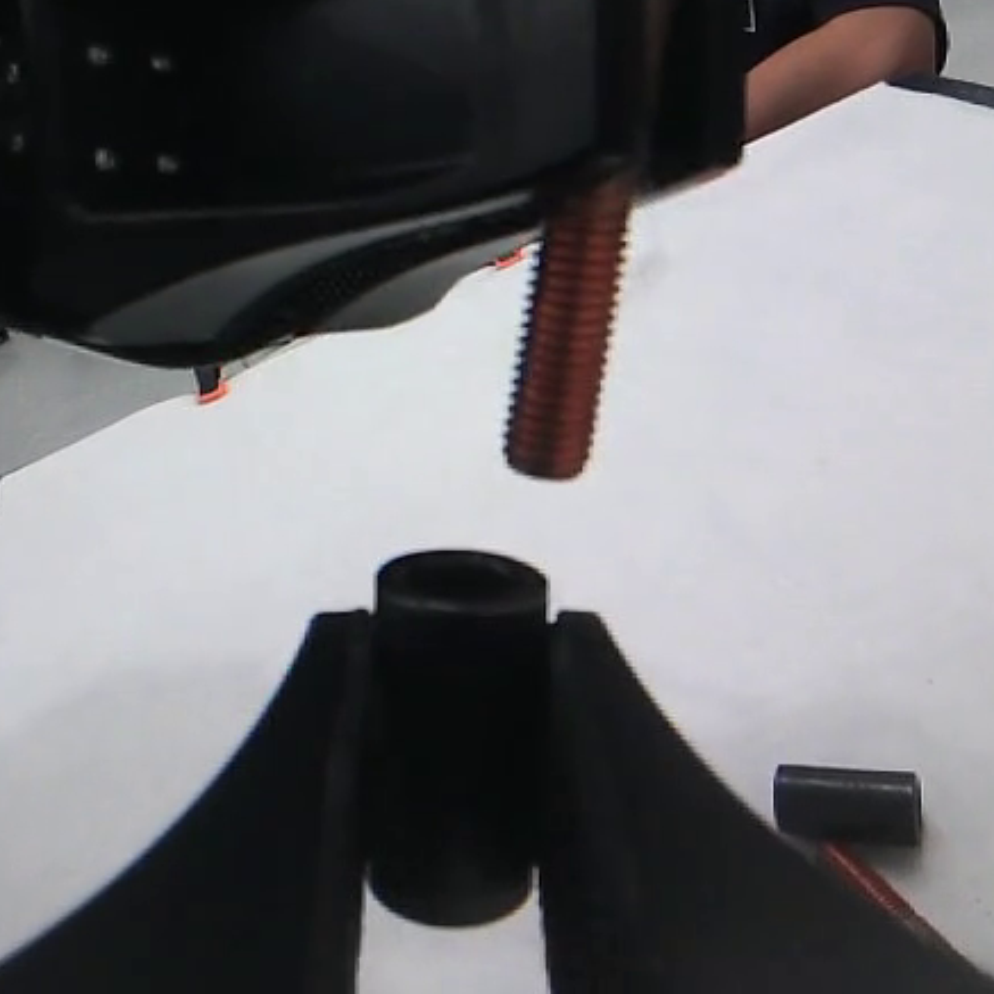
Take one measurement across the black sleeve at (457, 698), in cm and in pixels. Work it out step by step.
True span ~ 3.6 cm
Opposite edges: (442, 927), (467, 550)
Span in the image = sqrt((467 - 442)**2 + (927 - 550)**2) = 378 px
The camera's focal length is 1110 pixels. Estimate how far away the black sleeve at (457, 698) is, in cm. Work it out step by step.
Depth = focal length * true span / span in the image = 1110 * 3.6 / 378 = 10.6 cm
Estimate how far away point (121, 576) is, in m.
0.524
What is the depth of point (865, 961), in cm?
6.3
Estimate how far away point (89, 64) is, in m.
0.104
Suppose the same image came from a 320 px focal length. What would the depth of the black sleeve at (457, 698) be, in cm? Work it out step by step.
Depth = focal length * true span / span in the image = 320 * 3.6 / 378 = 3.0 cm
